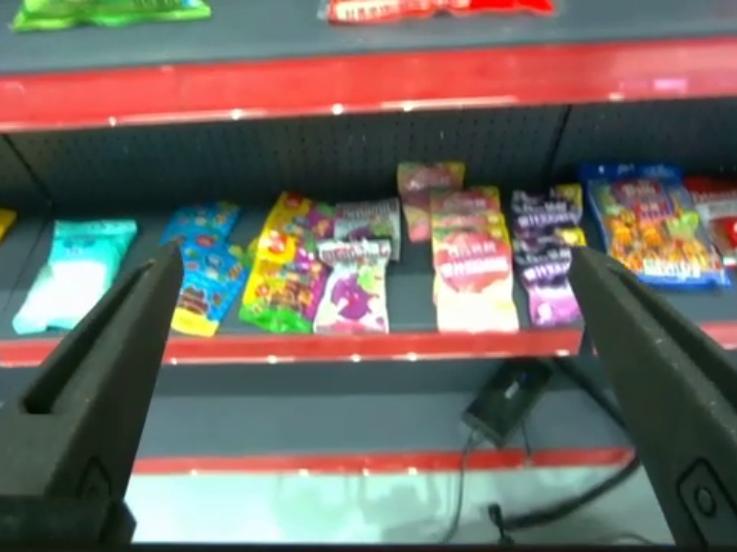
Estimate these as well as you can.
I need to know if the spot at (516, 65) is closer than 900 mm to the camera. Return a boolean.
True

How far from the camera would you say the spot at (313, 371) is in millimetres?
1053 mm.

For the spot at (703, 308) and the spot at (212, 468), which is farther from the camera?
The spot at (212, 468).

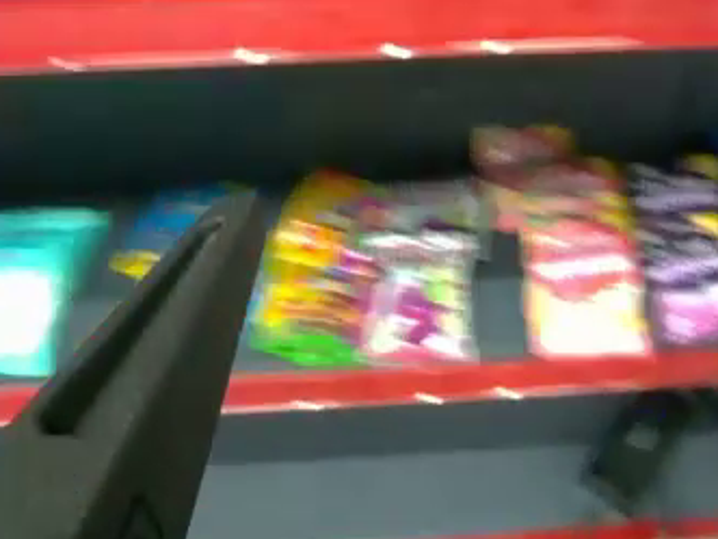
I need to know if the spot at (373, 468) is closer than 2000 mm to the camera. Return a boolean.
True

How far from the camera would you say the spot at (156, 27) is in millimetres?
410 mm.

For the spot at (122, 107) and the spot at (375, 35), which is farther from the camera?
The spot at (122, 107).

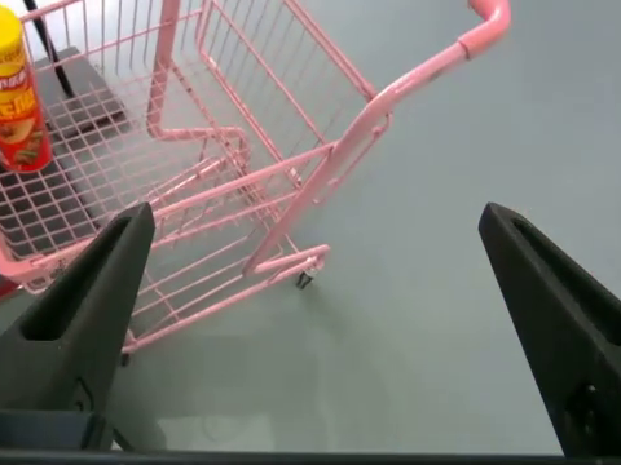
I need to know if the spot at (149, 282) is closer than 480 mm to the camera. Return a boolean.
False

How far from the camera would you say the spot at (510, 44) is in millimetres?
1811 mm.

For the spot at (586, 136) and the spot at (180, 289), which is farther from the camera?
The spot at (586, 136).

